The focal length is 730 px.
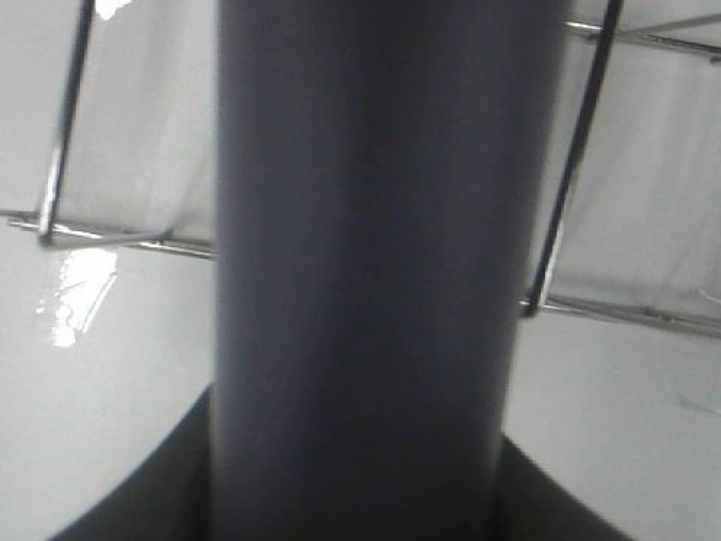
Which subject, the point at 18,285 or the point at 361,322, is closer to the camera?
the point at 361,322

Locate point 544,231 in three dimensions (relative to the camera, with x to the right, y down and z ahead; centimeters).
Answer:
(5.5, -1.2, 22.2)

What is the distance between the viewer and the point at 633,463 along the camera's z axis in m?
0.23

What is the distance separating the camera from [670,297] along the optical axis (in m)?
0.23

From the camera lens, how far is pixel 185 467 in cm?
8.8

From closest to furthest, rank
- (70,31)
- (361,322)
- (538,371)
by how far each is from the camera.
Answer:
(361,322), (70,31), (538,371)

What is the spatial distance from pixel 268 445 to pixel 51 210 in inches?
6.17

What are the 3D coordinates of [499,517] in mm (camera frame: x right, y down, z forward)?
(15, 26, 79)

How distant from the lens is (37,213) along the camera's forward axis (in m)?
0.21

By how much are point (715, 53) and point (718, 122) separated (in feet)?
0.07

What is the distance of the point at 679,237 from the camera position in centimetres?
22.6

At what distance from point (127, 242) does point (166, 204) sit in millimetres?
16

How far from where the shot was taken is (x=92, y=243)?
21.1 centimetres

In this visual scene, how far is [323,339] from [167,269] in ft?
0.49

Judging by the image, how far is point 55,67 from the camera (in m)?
0.21

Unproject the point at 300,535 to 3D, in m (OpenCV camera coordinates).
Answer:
(-0.007, 0.028, 0.080)

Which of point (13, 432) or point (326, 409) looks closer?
point (326, 409)

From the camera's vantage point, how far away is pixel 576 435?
230 millimetres

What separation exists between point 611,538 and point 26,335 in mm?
184

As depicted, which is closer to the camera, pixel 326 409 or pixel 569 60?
pixel 326 409

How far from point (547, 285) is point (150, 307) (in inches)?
4.70

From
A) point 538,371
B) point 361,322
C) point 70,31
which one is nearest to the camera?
point 361,322

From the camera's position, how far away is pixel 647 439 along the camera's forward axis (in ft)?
0.76
